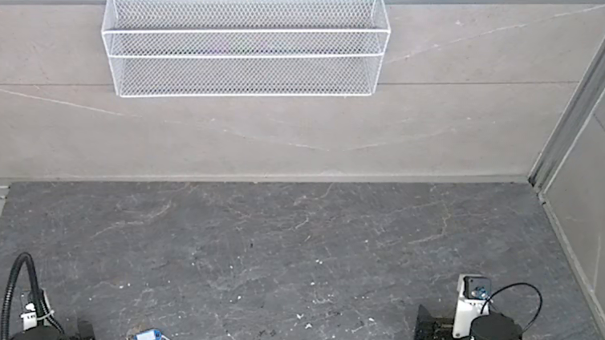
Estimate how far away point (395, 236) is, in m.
1.136
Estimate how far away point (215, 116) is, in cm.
114.3
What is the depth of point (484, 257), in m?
1.113
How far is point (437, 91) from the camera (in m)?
1.103
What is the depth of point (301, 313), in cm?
102.5
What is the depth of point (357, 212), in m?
1.187
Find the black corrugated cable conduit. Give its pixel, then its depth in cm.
(44, 314), 81.4 cm
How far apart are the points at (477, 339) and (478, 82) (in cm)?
56.0
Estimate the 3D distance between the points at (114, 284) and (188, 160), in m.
0.319
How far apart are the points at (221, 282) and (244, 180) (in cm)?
26.7
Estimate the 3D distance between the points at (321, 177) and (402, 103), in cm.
23.4
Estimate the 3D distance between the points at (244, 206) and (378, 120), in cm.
31.5
